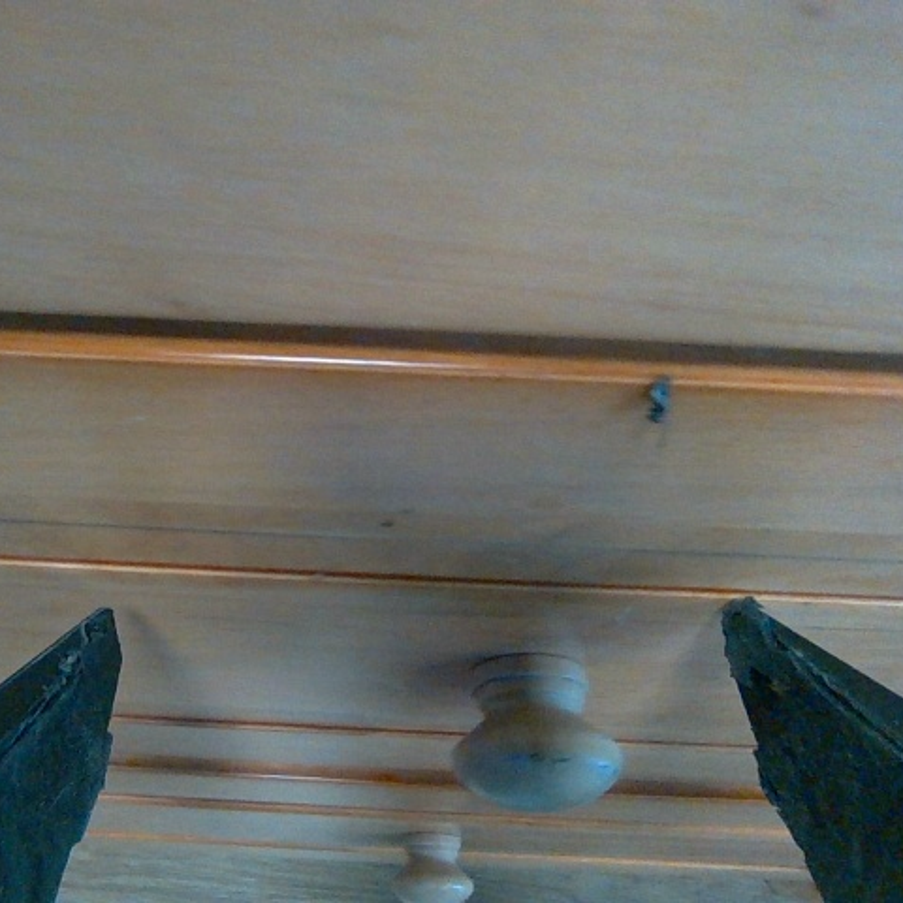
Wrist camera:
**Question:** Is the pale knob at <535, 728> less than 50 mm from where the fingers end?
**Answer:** yes

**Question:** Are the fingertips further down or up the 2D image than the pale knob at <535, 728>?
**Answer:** up

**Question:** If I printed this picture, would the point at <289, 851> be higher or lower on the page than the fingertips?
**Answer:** lower

